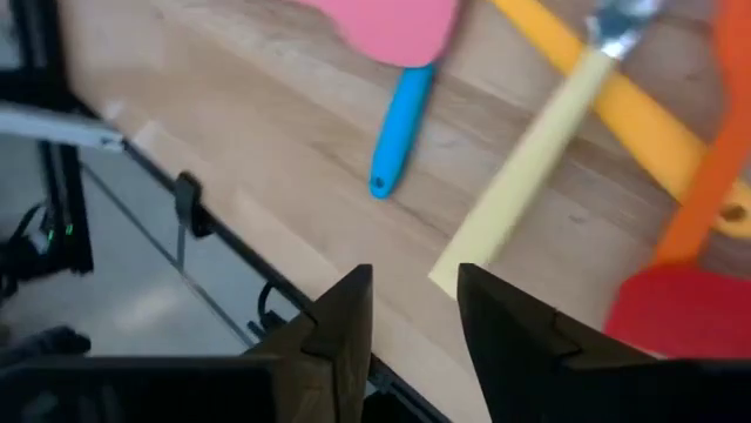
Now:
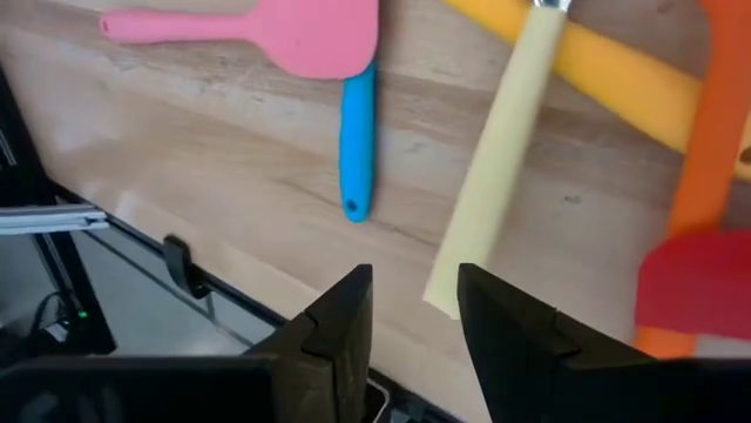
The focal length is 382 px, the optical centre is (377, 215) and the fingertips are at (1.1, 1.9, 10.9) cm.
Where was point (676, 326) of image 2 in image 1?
[638, 338]
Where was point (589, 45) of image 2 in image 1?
[627, 93]
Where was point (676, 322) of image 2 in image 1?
[638, 336]
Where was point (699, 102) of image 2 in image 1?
[703, 162]
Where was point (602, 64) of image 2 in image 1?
[633, 111]
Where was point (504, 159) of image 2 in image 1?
[531, 172]
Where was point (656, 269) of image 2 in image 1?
[632, 291]
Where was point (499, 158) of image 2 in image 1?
[527, 169]
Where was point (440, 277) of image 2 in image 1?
[445, 265]
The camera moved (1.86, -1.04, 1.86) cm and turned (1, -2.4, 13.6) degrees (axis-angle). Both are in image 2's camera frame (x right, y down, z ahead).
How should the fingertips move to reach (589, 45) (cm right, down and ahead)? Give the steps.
In image 1: (627, 93)
Lens distortion: small, but the point shifts too little to triangulate reliably
Estimated depth ≈ 11.5 cm
Right of the camera = (x - centre x) * depth / focal length = (589 - 377) * 11.5 / 382 = 6.4 cm
Down from the camera = (y - centre y) * depth / focal length = (45 - 215) * 11.5 / 382 = -5.1 cm
From the fingertips = (right, down, depth) - fingertips = (6.4, -5.1, 11.5) - (1.1, 1.9, 10.9) = (5.3, -7.0, 0.6) cm
Between the fingers? no
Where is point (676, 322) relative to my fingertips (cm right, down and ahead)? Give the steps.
In image 1: (638, 336)
Lens distortion: small
With the camera's turn undone = (638, 336) rotated by (-1, 2.4, -13.6) degrees = (686, 278)
Parallax in y = 278 - 322 = -44 px
Pixels from centre = 278 - 215 = 63 px
Depth = (focal length * move down - pixels from centre * move ahead) / parallax = (382 * (-1.04) - 63 * 1.86) / (-44) = (-397.28 - 117.18) / (-44) = -514.46 / (-44) = 11.7 cm
Right of the camera = (x - centre x) * depth / focal length = (676 - 377) * 11.7 / 382 = 9.2 cm
Down from the camera = (y - centre y) * depth / focal length = (322 - 215) * 11.7 / 382 = 3.3 cm
From the fingertips = (right, down, depth) - fingertips = (9.2, 3.3, 11.7) - (1.1, 1.9, 10.9) = (8.1, 1.4, 0.8) cm
Between the fingers? no
